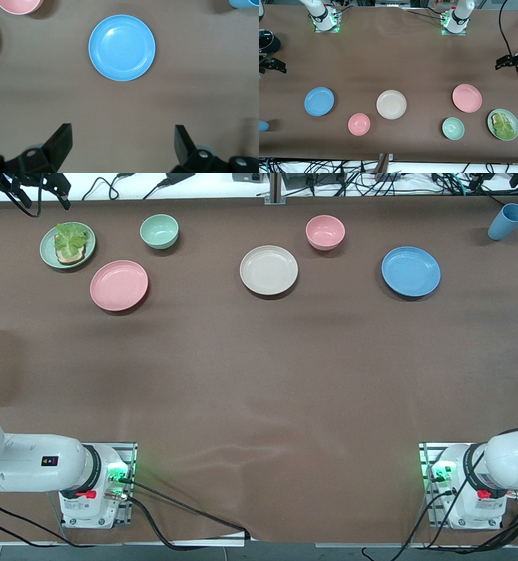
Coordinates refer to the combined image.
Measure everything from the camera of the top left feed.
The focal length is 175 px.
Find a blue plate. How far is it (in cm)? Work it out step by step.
Position in the image: (121, 48)
Edge pixels: (88, 47), (155, 47)
Size in pixels = 155 - 88 = 67 px
Real size ≈ 20.2 cm
Depth = focal length · real size / size in pixels = 175 · 20.2 / 67 = 52.8 cm
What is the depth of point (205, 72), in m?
0.559
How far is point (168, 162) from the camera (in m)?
0.608
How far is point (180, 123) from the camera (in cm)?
58.5
